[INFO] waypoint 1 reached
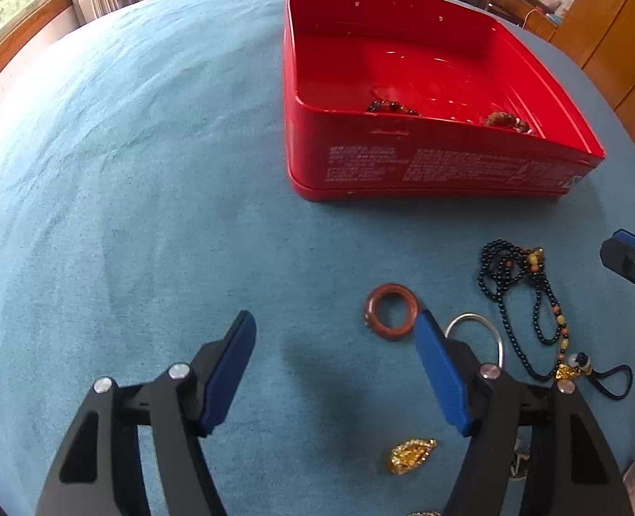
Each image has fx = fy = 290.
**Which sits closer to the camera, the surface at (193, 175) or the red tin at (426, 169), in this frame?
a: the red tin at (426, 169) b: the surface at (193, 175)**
a

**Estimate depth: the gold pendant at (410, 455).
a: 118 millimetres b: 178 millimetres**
a

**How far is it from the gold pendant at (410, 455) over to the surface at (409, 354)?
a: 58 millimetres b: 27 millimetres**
a

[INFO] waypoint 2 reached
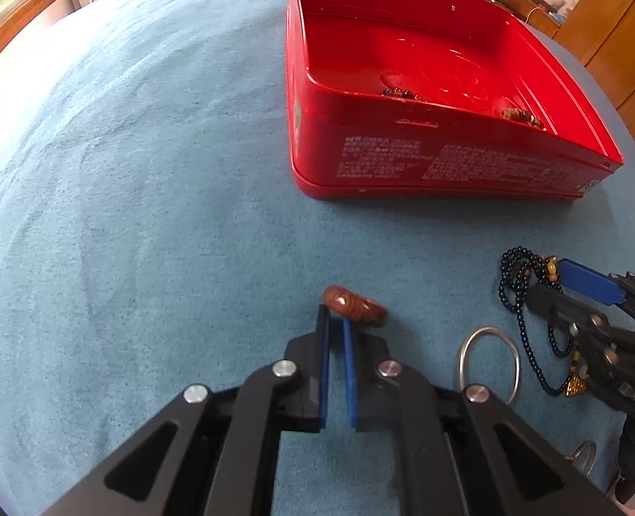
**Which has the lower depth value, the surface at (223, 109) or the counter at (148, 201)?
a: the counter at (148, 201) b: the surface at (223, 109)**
a

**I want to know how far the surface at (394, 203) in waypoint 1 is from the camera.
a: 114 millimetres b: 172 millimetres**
b

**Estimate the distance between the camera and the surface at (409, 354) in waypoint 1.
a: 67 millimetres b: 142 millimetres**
b

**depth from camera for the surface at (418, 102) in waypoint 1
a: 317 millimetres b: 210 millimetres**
b

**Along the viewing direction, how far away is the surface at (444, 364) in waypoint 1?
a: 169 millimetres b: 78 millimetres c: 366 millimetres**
b

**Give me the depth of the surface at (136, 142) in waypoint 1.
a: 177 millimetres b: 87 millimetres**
a

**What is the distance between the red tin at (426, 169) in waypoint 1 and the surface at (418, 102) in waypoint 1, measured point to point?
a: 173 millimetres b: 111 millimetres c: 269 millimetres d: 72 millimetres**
b

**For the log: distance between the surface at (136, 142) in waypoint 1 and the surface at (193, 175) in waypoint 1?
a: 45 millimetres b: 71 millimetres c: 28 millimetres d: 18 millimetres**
b

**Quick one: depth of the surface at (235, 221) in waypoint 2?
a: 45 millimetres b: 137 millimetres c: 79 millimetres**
b

